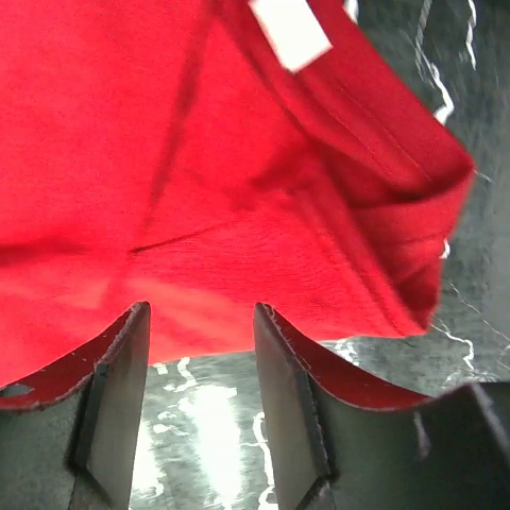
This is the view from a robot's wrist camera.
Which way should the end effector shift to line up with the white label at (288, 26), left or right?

Right.

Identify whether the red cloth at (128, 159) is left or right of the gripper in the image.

left

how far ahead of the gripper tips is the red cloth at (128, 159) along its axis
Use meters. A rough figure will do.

0.06 metres.

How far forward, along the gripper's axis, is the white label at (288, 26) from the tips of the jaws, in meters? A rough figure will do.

It's 0.08 metres.

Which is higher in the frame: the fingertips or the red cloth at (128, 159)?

The red cloth at (128, 159) is higher in the frame.

